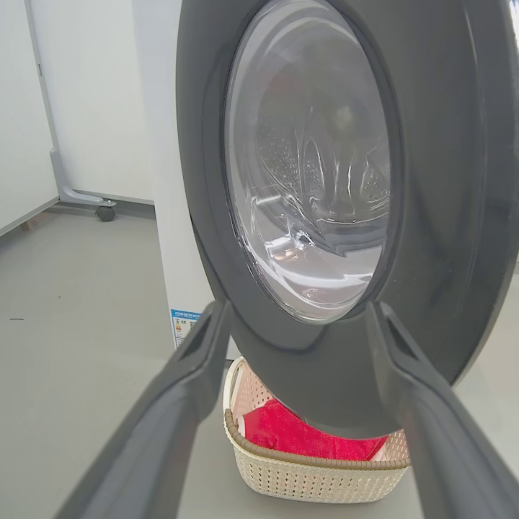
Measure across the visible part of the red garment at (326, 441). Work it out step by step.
Real size ≈ 19.3 cm
Edges: (245, 414), (371, 457)
Size in pixels = √((371 - 245)² + (457 - 414)²) = 133 px
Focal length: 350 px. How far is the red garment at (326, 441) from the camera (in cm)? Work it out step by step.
Distance = focal length × real size / size in pixels = 350 × 19.3 / 133 = 50.8 cm
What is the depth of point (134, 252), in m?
1.083
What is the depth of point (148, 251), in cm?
109.2
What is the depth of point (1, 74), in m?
0.886
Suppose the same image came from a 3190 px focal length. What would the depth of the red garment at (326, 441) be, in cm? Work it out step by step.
Distance = focal length × real size / size in pixels = 3190 × 19.3 / 133 = 462.9 cm
